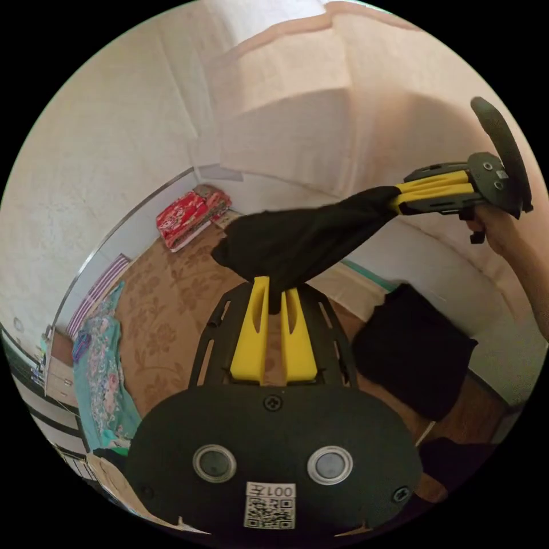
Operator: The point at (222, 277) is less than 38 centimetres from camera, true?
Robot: nope
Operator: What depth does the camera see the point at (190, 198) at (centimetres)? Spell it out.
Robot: one hundred twenty-seven centimetres
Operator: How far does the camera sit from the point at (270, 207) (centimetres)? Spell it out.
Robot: ninety-one centimetres
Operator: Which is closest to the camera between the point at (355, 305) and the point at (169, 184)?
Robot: the point at (355, 305)
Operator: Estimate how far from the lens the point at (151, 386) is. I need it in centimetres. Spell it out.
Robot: fifty-eight centimetres
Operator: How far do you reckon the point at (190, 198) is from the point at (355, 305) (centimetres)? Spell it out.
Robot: one hundred fifty-six centimetres
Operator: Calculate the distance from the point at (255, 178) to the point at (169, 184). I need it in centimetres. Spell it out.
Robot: one hundred twenty-nine centimetres
